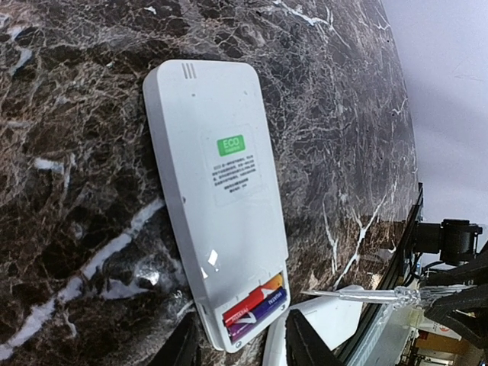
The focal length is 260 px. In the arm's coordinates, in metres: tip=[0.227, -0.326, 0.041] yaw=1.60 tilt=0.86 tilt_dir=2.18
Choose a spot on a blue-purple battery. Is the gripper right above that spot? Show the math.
Blue-purple battery: pixel (273, 301)
Where the gripper would land: (216, 309)
Offset right in the image ≈ 0.039 m
Offset up in the image ≈ -0.010 m (as if seen from straight overhead; perspective puts the point's pixel above the landing spot)
Image right, in the arm's axes = (cos(yaw), sin(yaw)) = (cos(1.60), sin(1.60)) = (-0.029, 1.000)
Image up, in the arm's axes = (-sin(yaw), cos(yaw)) = (-1.000, -0.029)
Move = offset right × image right + offset up × image up = 0.039 × (-0.029, 1.000) + (-0.010) × (-1.000, -0.029) = (0.009, 0.039) m
Goal = tip + move = (0.227, -0.326) + (0.009, 0.039) = (0.236, -0.287) m
Length of the move = √(0.009² + 0.039²) = 0.040 m
Lined up (within 0.02 m)? 0.040 ≥ 0.02, so no
